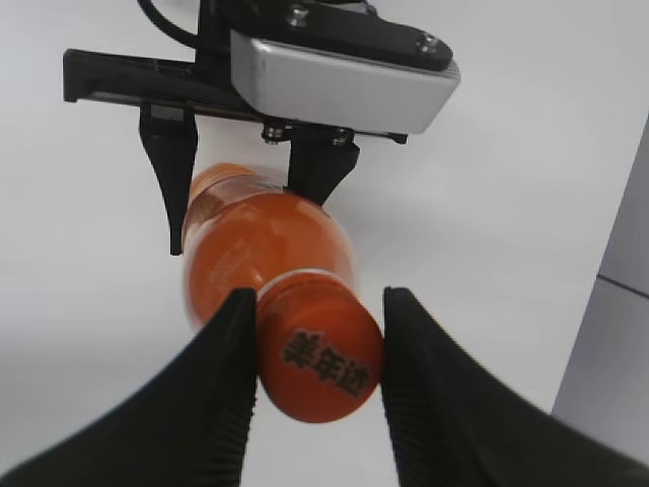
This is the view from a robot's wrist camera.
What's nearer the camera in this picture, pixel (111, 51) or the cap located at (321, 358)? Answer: That would be the cap located at (321, 358).
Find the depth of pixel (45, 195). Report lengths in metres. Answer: 0.310 m from the camera.
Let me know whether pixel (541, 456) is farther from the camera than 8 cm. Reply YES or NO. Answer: NO
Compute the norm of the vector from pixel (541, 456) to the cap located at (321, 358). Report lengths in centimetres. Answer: roughly 5.7 cm
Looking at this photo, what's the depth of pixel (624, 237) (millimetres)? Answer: I'd estimate 641 mm.
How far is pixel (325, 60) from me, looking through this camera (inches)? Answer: Depth: 6.0 in.
